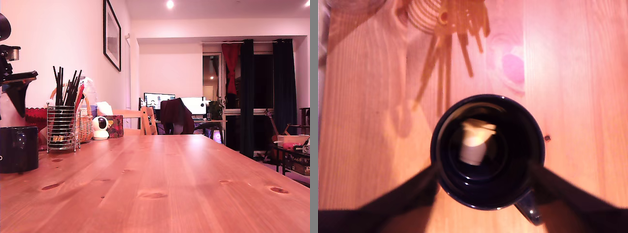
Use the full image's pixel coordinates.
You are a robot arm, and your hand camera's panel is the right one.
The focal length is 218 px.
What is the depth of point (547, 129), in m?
0.261
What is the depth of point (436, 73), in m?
0.260
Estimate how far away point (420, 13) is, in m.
0.269
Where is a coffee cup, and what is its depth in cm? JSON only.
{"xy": [487, 151], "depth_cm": 22.0}
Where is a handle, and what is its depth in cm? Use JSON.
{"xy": [531, 212], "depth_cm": 16.7}
